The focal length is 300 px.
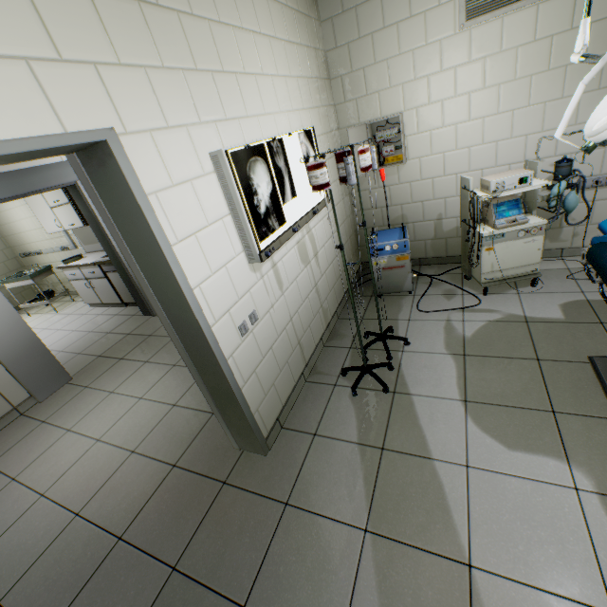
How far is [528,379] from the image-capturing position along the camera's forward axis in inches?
86.8

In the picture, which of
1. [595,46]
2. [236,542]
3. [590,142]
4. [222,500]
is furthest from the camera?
[595,46]

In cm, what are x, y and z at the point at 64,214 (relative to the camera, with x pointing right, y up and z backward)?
(-400, 148, -507)

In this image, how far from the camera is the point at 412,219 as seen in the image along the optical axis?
387cm

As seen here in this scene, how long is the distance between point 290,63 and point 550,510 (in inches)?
140

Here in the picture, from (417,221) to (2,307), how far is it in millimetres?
4860

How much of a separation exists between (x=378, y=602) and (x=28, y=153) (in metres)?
2.32

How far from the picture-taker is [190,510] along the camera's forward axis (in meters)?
2.00

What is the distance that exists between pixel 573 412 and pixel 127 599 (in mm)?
2849

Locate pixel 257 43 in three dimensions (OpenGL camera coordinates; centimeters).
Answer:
(-33, 186, -217)

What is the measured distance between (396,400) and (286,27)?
3.19 m

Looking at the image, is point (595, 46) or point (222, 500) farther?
point (595, 46)

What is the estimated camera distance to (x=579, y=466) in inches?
65.7

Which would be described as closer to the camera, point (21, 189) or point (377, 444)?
point (377, 444)

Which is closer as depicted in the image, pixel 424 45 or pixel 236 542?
pixel 236 542

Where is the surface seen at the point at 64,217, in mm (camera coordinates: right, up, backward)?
(-4010, 1443, -5102)

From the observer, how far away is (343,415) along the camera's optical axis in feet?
7.68

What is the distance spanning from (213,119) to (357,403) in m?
2.19

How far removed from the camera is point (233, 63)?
76.2 inches

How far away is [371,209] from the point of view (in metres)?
4.00

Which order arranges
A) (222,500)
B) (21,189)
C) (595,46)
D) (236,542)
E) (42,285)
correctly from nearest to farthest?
1. (236,542)
2. (222,500)
3. (595,46)
4. (21,189)
5. (42,285)

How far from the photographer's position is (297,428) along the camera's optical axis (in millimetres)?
2354

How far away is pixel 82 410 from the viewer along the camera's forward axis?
3254 millimetres
